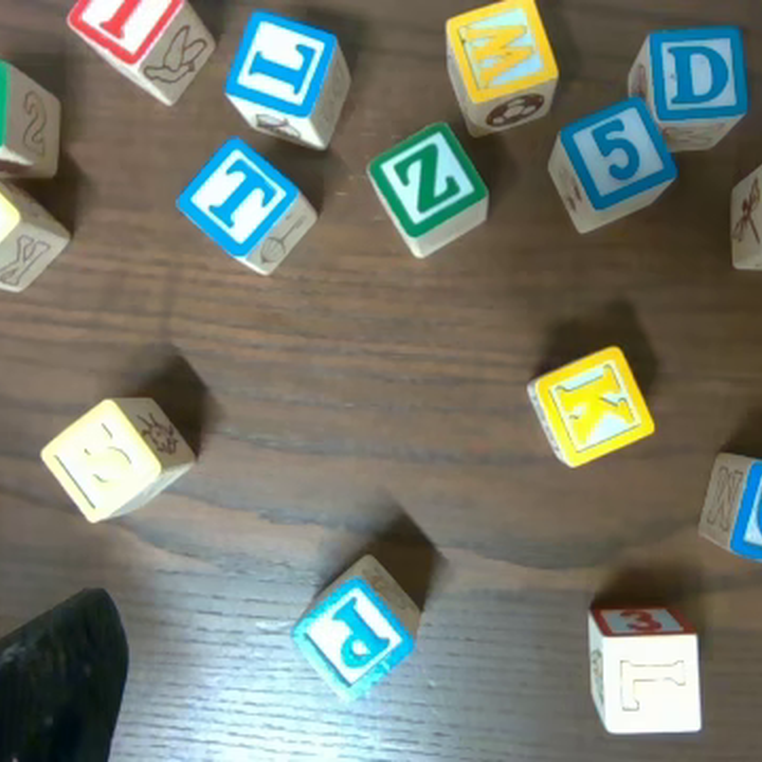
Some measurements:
- the yellow block at (583, 394) forward offset from fingertips along the tool axis: 12 cm.
- required lateral move for the cube at (612, 166): Right.
- the yellow block at (583, 394) left-right offset relative to the gripper: 4 cm to the right.
- the cube at (612, 166) vertical alignment error from the gripper axis, hand camera: 4 cm up.
